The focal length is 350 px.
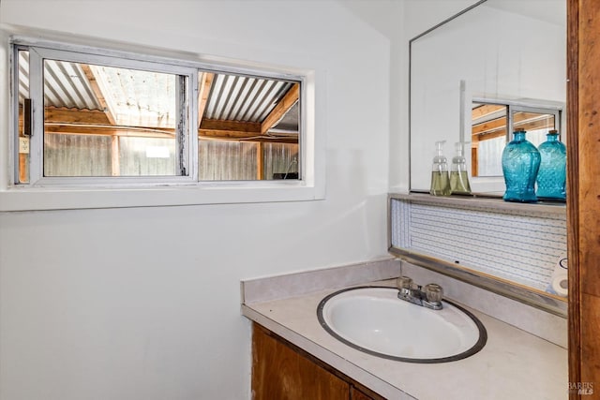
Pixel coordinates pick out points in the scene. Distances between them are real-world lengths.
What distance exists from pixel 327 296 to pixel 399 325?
0.98ft

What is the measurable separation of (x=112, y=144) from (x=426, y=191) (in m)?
1.28

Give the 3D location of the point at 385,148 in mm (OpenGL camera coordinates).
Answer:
(405, 243, -1676)

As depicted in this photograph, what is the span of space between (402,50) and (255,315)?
1.36 metres

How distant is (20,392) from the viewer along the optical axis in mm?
1065

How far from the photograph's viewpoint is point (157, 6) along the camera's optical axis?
3.95 feet

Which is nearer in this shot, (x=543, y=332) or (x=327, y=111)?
(x=543, y=332)

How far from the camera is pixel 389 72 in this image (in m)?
1.67

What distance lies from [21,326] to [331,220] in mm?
1131

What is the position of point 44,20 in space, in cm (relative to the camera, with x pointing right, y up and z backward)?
(-76, 54, -106)

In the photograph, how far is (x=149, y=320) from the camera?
123cm

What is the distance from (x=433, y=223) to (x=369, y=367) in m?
0.83

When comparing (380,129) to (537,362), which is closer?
(537,362)

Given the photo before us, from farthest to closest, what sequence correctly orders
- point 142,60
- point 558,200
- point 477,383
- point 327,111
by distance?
point 327,111 → point 142,60 → point 558,200 → point 477,383

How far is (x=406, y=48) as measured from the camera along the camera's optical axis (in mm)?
1671

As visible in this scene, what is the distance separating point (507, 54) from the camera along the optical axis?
1223mm

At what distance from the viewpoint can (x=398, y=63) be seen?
5.53 ft

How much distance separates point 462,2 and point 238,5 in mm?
870

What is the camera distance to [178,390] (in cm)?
127

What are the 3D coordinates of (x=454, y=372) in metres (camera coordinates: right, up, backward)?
(0.39, -0.44, -0.90)

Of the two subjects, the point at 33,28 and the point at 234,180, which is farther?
the point at 234,180

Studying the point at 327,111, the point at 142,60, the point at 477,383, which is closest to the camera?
the point at 477,383

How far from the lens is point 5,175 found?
41.8 inches
